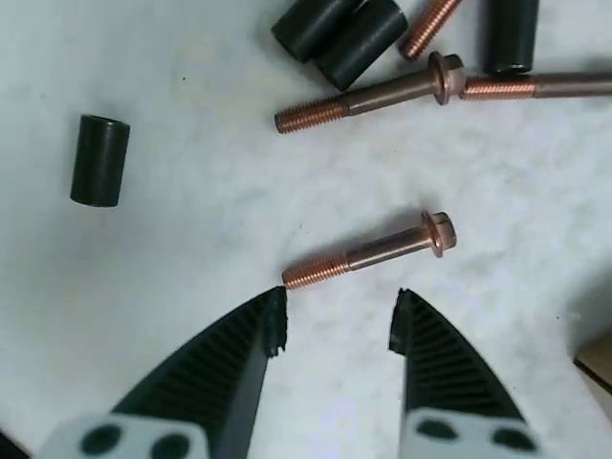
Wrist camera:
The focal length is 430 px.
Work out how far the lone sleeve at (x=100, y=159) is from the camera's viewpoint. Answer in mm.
164 millimetres.
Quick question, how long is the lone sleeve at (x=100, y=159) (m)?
0.034 metres.
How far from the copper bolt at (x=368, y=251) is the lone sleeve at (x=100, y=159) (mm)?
110 millimetres.
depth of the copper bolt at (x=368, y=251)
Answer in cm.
17.8 centimetres.
